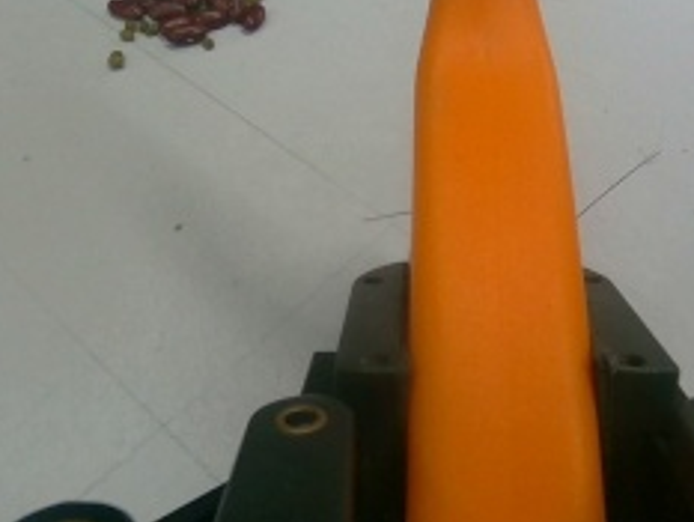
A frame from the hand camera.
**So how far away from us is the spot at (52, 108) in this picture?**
9.9 inches.

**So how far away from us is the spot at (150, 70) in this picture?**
10.3 inches.

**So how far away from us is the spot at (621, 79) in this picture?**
9.9 inches.

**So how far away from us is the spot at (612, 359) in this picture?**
3.0 inches.

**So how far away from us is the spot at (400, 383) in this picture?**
3.0 inches.

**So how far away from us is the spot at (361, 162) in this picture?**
9.1 inches.

